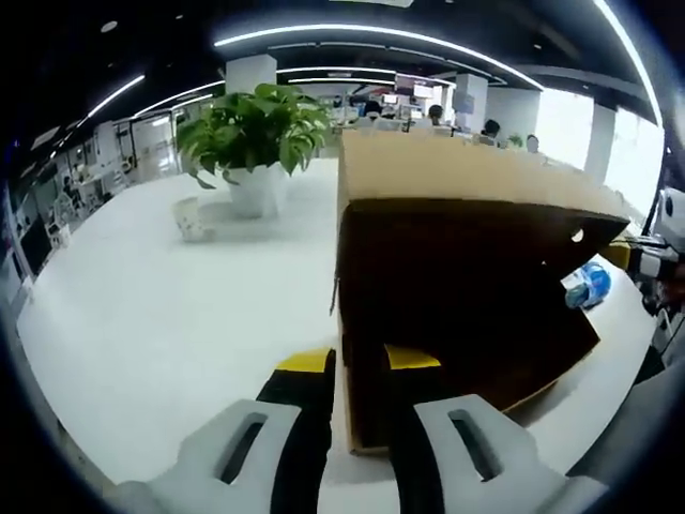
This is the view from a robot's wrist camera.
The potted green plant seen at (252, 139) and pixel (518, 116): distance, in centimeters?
653.8

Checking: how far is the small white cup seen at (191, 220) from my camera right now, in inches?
15.7

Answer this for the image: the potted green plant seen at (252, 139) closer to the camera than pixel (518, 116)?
Yes

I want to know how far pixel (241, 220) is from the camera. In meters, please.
0.495

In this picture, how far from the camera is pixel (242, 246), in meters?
0.409

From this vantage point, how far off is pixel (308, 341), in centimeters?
25.6

